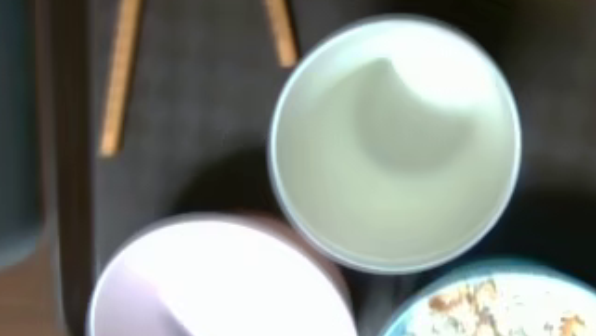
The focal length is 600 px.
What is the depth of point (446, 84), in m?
0.25
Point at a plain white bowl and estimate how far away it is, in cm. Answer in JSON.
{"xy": [394, 140], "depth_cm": 26.0}
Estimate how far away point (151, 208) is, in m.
0.29
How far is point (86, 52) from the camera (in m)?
0.27
